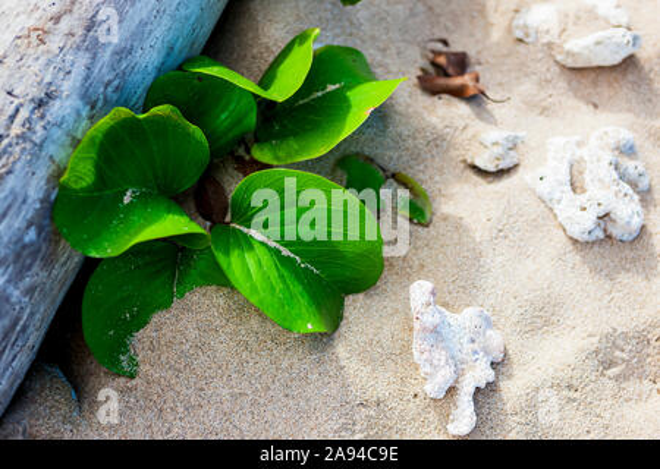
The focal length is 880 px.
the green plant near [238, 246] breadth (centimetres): 16.8
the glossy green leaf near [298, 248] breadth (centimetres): 7.0
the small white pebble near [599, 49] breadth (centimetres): 1.8
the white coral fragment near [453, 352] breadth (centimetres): 3.9
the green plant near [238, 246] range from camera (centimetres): 39.3
